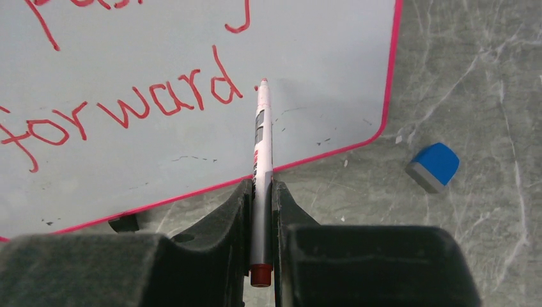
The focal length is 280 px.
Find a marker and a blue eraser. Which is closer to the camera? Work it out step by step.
Marker: pixel (262, 176), depth ~ 13.7 cm
Blue eraser: pixel (431, 169), depth ~ 32.0 cm
Depths: 13.7 < 32.0
Closer: marker
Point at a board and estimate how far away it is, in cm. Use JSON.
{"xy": [132, 75], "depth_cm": 19.9}
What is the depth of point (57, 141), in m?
0.223
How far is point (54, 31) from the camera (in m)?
0.170
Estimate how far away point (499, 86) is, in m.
0.366
